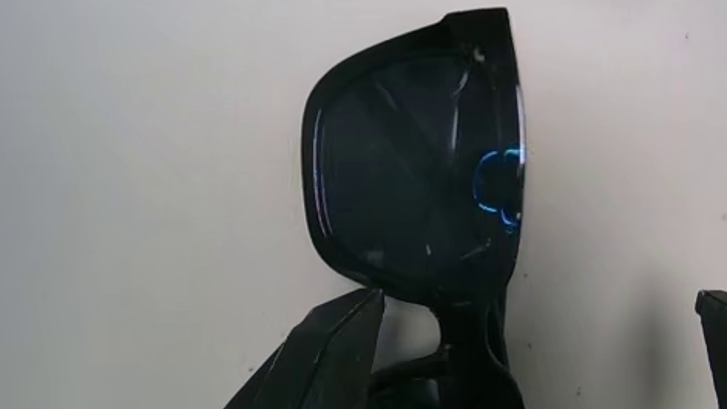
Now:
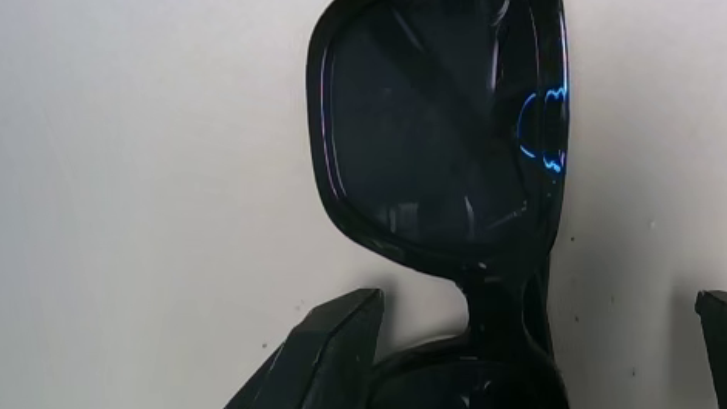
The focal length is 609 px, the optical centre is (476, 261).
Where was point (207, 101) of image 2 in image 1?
[214, 155]
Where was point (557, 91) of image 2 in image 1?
[515, 150]
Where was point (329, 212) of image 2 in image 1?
[317, 247]
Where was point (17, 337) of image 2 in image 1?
[20, 366]
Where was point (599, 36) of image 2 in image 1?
[545, 108]
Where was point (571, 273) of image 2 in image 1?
[525, 306]
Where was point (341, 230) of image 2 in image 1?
[327, 263]
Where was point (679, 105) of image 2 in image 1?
[611, 165]
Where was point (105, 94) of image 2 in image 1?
[123, 148]
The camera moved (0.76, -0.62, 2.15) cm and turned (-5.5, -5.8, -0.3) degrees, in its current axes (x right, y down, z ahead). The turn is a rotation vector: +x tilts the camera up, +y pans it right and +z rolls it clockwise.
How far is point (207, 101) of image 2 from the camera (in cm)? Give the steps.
In image 1: (214, 155)
Lens distortion: small
Corrected for the turn = (214, 155) rotated by (5.5, 5.8, 0.3) degrees = (280, 98)
Parallax in x = 280 - 207 = 73 px
Pixels from centre = 280 - 476 = -196 px
Depth = (focal length * move right - pixels from centre * move ahead) / parallax = (609 * 0.76 - (-196) * 2.15) / 73 = (462.84 - (-421.4)) / 73 = 884.24 / 73 = 12.1 cm
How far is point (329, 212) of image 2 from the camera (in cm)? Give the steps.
In image 1: (317, 247)
Lens distortion: small
Corrected for the turn = (317, 247) rotated by (5.5, 5.8, 0.3) degrees = (381, 188)
Parallax in x = 381 - 329 = 52 px
Pixels from centre = 381 - 476 = -95 px
Depth = (focal length * move right - pixels from centre * move ahead) / parallax = (609 * 0.76 - (-95) * 2.15) / 52 = (462.84 - (-204.25)) / 52 = 667.09 / 52 = 12.8 cm
